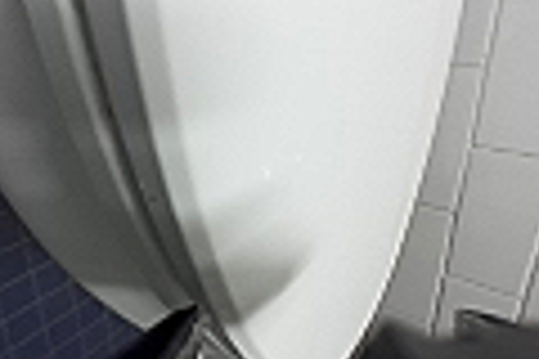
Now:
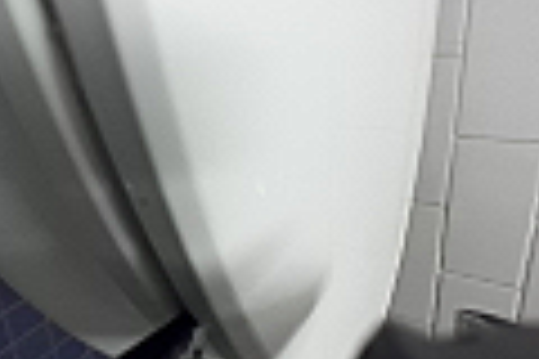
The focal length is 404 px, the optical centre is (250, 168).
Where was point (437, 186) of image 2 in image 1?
[450, 191]
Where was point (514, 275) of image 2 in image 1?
[517, 286]
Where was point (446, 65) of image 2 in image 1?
[466, 74]
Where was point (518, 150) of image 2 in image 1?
[532, 164]
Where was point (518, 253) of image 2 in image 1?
[522, 264]
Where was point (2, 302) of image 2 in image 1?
[32, 261]
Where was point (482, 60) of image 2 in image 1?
[505, 73]
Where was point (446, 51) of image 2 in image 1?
[468, 60]
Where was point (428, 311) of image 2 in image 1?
[429, 313]
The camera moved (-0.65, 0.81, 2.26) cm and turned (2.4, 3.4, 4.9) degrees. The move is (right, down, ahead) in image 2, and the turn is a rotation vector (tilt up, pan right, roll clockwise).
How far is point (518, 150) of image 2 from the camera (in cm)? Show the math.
Match in image 1: (532, 164)
Lens distortion: small
With the camera's turn undone = (532, 164) rotated by (-2.4, -3.4, -4.9) degrees = (497, 159)
Disparity in x = 497 − 518 = -21 px
Pixels from centre = 497 − 250 = 247 px
Depth = (focal length × move right − pixels from centre × move ahead) / disparity = (404 × (-0.65) − 247 × 2.26) / (-21) = (-262.6 − 558.22) / (-21) = -820.82 / (-21) = 39.1 cm
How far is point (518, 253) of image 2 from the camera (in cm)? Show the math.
Match in image 1: (522, 264)
Lens distortion: small
With the camera's turn undone = (522, 264) rotated by (-2.4, -3.4, -4.9) degrees = (498, 256)
Disparity in x = 498 − 518 = -20 px
Pixels from centre = 498 − 250 = 248 px
Depth = (focal length × move right − pixels from centre × move ahead) / disparity = (404 × (-0.65) − 248 × 2.26) / (-20) = (-262.6 − 560.48) / (-20) = -823.08 / (-20) = 41.2 cm
